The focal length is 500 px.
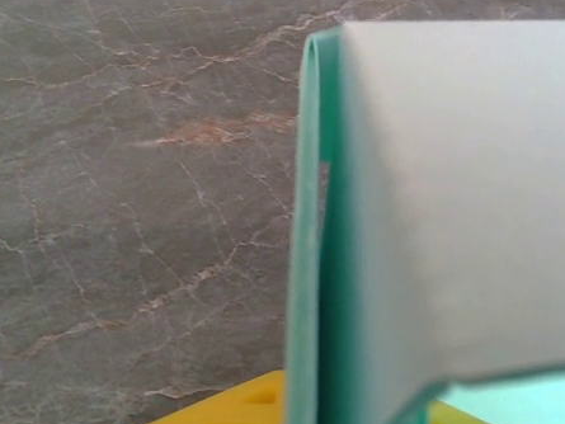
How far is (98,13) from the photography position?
186 mm

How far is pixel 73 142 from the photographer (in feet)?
0.541

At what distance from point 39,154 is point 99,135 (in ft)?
0.062

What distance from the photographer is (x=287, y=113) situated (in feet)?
0.601

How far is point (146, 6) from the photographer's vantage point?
0.192 metres

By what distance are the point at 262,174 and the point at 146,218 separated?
0.041 metres

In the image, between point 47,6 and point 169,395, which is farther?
point 47,6

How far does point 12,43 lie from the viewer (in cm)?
17.5

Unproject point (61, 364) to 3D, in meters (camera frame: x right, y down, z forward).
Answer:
(-0.060, 0.042, 0.139)

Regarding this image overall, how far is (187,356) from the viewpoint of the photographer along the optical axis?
0.145 metres

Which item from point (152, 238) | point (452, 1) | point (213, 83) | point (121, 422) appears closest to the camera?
point (121, 422)

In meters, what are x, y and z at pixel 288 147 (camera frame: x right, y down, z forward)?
(0.002, -0.023, 0.178)

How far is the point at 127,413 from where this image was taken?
0.137 metres

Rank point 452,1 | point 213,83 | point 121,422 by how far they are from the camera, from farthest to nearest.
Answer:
point 452,1, point 213,83, point 121,422

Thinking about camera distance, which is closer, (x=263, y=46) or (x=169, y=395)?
(x=169, y=395)

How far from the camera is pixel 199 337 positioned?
0.147 m

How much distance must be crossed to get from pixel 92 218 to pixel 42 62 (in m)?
0.061

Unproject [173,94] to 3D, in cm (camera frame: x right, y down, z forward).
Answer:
(-3.8, -4.2, 17.8)

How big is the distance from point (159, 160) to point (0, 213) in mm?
49

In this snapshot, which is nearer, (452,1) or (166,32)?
(166,32)

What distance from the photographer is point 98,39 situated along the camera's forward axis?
0.596 ft

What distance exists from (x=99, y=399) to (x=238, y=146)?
0.292 feet
